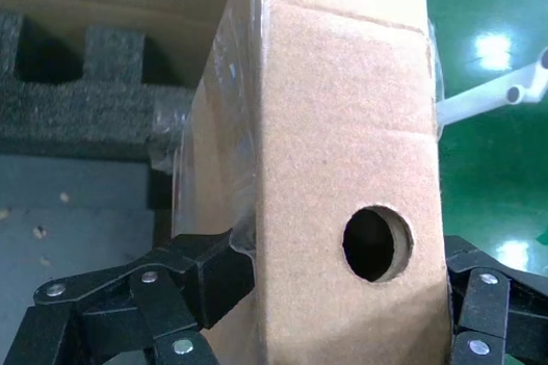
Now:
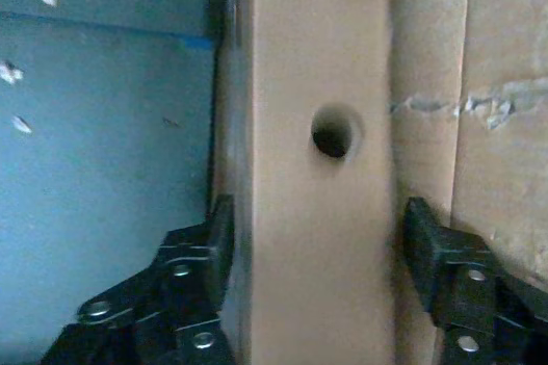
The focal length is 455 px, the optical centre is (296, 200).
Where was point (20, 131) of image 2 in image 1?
[43, 264]
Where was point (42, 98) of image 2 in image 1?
[56, 246]
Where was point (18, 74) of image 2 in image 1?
[44, 233]
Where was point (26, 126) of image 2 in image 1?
[47, 261]
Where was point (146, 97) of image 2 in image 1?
[115, 241]
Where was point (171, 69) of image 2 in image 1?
[129, 225]
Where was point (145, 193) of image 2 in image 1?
hidden
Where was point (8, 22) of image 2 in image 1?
[41, 207]
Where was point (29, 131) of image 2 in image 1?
[48, 264]
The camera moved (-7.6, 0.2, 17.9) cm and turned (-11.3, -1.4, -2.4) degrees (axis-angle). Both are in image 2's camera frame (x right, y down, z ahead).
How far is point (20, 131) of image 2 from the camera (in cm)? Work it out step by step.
Match in image 1: (43, 264)
Lens distortion: small
Without the rotation = (43, 264) rotated by (11.3, 1.4, 2.4) degrees = (58, 163)
Parallax in x = 58 − 20 = 38 px
Pixels from centre = 58 − 296 = -238 px
Depth = (focal length × move right − pixels from centre × move ahead) / parallax = (455 × (-7.6) − (-238) × 17.9) / 38 = (-3458 − (-4260.2)) / 38 = 802.2 / 38 = 21.1 cm
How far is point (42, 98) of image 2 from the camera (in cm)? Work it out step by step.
Match in image 1: (56, 246)
Lens distortion: small
Without the rotation = (56, 246) rotated by (11.3, 1.4, 2.4) degrees = (70, 146)
Parallax in y = 146 − 98 = 48 px
Pixels from centre = 146 − 200 = -54 px
Depth = (focal length × move down − pixels from centre × move ahead) / parallax = (455 × 0.2 − (-54) × 17.9) / 48 = (91 − (-966.6)) / 48 = 1057.6 / 48 = 22.0 cm
